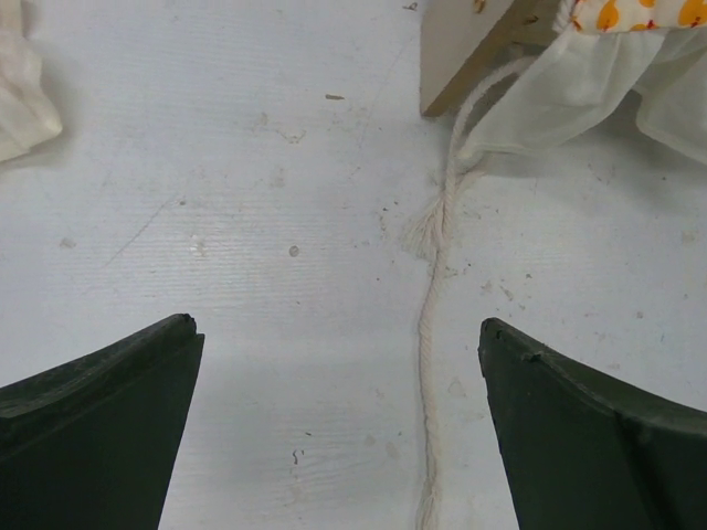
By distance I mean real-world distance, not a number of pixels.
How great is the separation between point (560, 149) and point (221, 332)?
0.906 ft

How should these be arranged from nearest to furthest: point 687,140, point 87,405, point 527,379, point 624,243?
point 87,405
point 527,379
point 687,140
point 624,243

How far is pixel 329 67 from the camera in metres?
0.331

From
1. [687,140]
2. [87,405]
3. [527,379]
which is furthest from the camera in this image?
[687,140]

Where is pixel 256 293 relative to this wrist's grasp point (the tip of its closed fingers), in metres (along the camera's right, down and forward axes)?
(-0.056, -0.001, 0.157)

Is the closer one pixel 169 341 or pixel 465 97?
pixel 169 341

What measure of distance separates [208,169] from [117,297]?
0.098 meters

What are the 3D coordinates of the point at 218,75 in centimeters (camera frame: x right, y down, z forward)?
(-8.9, -12.5, 31.7)

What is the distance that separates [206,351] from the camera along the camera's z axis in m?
0.297

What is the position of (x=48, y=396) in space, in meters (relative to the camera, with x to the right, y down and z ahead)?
(-0.053, 0.023, 0.082)

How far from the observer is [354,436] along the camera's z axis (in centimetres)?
30.7

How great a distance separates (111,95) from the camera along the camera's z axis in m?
0.303

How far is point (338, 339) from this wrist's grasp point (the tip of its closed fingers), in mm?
166

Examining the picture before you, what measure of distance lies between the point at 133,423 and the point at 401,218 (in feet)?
0.814

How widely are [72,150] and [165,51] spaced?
88mm

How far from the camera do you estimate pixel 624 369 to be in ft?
1.138

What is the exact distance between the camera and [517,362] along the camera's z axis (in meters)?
0.114

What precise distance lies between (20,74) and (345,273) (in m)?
0.219

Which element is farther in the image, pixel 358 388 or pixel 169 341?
pixel 358 388

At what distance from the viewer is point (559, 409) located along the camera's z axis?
0.089 m

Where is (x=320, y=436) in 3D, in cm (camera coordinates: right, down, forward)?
(-2.1, 11.0, 30.4)

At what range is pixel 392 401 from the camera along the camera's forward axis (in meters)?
0.314

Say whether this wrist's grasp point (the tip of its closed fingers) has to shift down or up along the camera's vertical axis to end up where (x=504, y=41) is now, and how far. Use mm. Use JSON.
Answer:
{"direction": "up", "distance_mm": 133}

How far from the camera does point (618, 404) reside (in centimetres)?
7.9

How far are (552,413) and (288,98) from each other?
0.929ft

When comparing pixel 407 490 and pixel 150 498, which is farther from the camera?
pixel 407 490

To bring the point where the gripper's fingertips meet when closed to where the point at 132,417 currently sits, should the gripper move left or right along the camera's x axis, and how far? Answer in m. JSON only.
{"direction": "left", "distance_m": 0.044}
